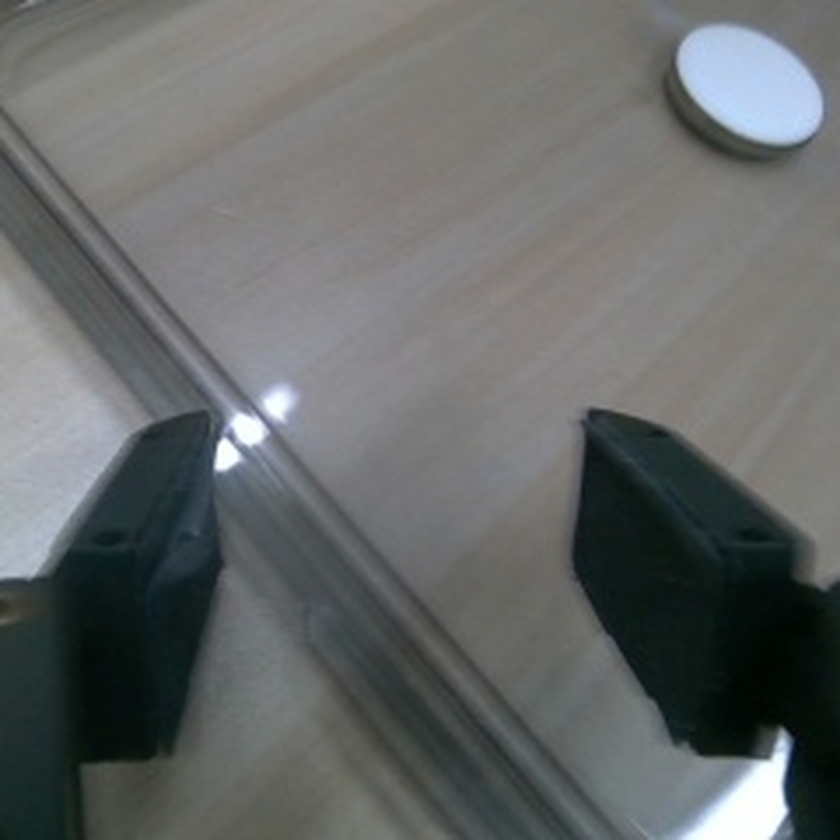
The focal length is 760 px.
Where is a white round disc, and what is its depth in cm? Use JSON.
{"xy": [743, 78], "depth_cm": 17.4}
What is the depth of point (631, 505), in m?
0.083
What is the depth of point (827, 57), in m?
0.191
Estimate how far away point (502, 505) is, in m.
0.128
